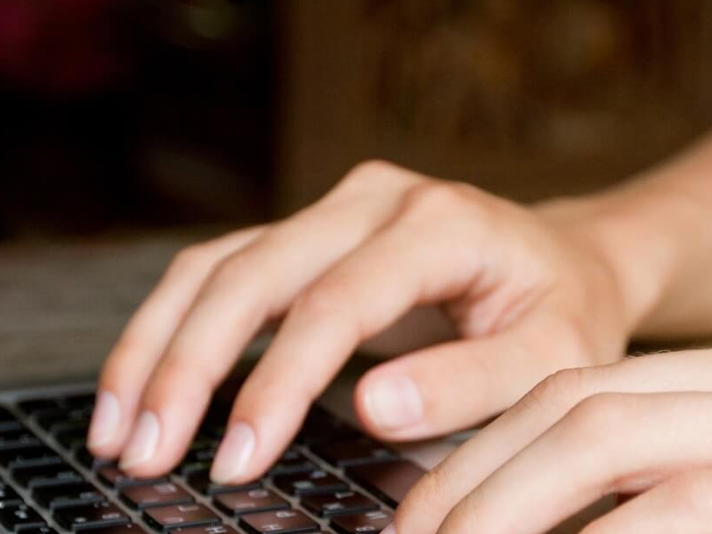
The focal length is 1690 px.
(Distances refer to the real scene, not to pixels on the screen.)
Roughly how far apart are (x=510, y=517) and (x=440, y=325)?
0.36m

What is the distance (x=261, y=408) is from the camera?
681 mm

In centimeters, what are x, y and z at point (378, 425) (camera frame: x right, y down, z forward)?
(1, 6, 68)

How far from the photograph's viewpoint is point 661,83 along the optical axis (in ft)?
8.24

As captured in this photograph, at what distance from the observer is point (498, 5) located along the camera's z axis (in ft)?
7.99

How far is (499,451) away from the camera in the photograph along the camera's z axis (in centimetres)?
54

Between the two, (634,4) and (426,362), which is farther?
(634,4)

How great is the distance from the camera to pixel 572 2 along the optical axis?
2466mm

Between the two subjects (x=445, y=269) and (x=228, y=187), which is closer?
(x=445, y=269)

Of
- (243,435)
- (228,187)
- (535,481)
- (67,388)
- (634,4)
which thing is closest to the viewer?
(535,481)

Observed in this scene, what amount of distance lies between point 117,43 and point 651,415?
352 cm

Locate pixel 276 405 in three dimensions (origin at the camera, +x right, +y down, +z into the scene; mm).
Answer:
(-32, 56, 681)

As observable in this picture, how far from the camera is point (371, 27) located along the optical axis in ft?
7.67

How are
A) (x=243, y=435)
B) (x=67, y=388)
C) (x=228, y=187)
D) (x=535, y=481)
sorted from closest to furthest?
(x=535, y=481) < (x=243, y=435) < (x=67, y=388) < (x=228, y=187)

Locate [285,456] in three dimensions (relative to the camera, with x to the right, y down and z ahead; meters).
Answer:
(-0.03, 0.08, 0.70)

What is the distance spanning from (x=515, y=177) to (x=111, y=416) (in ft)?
5.76

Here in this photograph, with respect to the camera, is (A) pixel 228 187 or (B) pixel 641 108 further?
(A) pixel 228 187

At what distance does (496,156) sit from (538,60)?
16cm

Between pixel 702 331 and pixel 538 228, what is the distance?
183 mm

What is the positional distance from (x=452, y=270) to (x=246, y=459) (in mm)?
143

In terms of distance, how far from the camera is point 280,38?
94.4 inches

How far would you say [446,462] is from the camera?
0.53 metres

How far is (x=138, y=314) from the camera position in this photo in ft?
2.47
